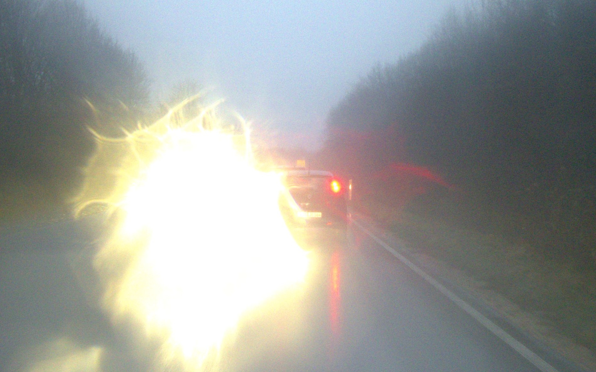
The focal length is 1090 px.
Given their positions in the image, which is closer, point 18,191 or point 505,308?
point 505,308

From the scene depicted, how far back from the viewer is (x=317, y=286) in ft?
74.5

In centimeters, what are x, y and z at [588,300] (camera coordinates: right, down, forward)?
(326, 127, 1224)

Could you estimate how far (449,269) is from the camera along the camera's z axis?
16.9 m

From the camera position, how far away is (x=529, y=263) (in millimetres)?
17882

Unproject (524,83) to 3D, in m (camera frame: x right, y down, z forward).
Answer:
(7.19, -3.23, 34.66)

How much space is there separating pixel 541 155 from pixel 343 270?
14.7 meters

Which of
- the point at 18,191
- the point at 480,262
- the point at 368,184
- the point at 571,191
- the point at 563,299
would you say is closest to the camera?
the point at 563,299

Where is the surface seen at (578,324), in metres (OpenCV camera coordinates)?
(2.71, 1.33, 10.56)

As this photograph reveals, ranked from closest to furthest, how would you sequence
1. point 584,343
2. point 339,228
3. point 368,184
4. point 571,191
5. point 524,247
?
1. point 584,343
2. point 524,247
3. point 339,228
4. point 571,191
5. point 368,184

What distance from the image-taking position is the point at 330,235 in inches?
893

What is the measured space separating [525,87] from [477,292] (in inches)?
864

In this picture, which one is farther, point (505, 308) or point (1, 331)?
point (505, 308)

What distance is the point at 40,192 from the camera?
4032 centimetres

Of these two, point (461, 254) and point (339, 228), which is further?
point (339, 228)

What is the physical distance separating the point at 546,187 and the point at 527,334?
928 inches

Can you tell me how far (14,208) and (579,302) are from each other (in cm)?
2673

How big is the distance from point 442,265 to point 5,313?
791 cm

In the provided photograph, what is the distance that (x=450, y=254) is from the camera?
1885 cm

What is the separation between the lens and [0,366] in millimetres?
8412

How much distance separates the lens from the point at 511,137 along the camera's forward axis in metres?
36.3

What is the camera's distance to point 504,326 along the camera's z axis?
10.6 m

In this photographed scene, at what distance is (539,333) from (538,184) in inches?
936
